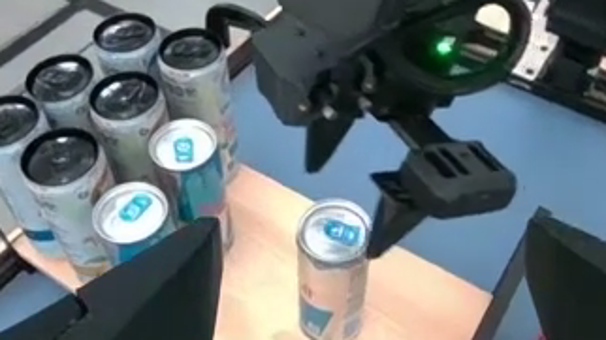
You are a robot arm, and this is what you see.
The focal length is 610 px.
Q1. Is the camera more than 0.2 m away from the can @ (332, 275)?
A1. Yes.

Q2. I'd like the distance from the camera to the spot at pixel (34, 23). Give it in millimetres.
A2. 2310 mm.

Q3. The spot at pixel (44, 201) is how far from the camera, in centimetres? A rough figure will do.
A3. 45 cm.

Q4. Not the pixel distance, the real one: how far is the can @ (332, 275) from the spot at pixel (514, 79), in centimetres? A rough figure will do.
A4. 47 cm.

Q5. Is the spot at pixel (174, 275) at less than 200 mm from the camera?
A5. Yes.

